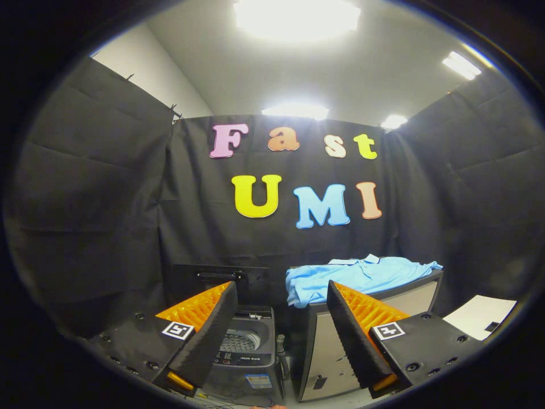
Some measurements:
(1) Is the pale cabinet @ (407, 298) or is the small grey top-loading washing machine @ (247, 346) the farther one from the camera?
[1] the pale cabinet
[2] the small grey top-loading washing machine
Solution: 2
(2) Depth check: which is nearer the camera, the light blue shirt @ (355, 277) or the spot at pixel (366, 94)?
[1] the light blue shirt @ (355, 277)
[2] the spot at pixel (366, 94)
Solution: 1
(3) Does the gap between the lens and the spot at pixel (279, 267) exceed 2000 millimetres?
[1] Yes
[2] No
Solution: 2
(4) the spot at pixel (374, 292) further from lens than the spot at pixel (219, 179)
[1] Yes
[2] No
Solution: 2
